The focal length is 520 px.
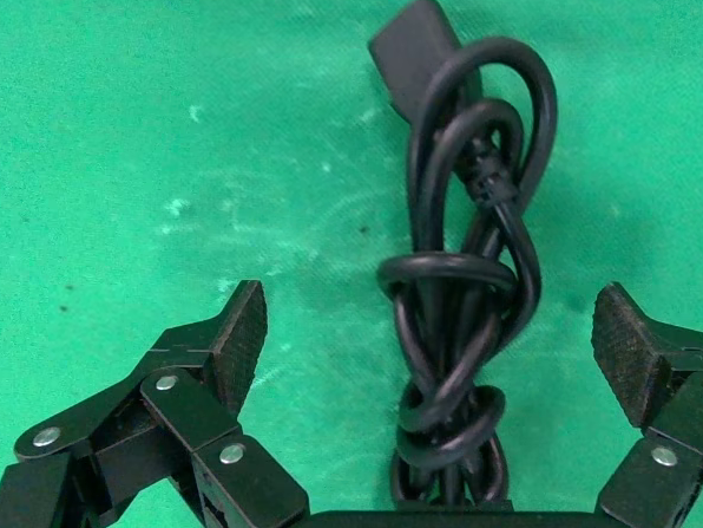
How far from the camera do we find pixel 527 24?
6.09 inches

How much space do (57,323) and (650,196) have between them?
21.3 centimetres

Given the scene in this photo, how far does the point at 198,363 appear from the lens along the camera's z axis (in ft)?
0.390

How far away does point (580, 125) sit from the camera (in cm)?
16.0

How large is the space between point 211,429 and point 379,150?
0.103m

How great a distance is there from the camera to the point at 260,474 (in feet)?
0.280

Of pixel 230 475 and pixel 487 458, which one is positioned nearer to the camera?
pixel 230 475

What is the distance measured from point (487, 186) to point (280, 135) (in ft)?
0.238

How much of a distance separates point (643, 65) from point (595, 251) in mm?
61

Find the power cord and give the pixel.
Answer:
(462,289)

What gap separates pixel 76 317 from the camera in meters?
0.193

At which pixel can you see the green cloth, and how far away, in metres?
(76, 125), 0.176 metres

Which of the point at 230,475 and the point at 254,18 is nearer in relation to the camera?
the point at 230,475

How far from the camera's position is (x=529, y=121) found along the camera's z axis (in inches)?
6.25

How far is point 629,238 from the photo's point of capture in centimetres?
16.7

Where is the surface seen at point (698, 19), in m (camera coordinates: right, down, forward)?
(0.108, -0.076, 0.150)

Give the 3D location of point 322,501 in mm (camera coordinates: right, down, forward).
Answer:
(-11, 94, 203)

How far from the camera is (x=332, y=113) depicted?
0.167m
